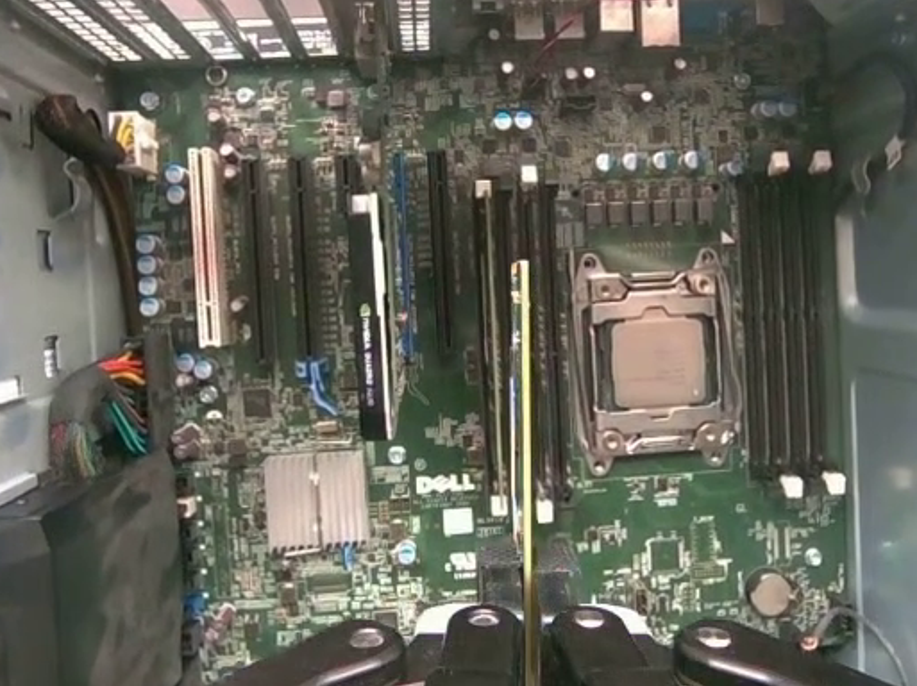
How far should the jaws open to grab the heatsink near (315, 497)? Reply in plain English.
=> roughly 44 mm
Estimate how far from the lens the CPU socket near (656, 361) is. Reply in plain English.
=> It's about 323 mm away.
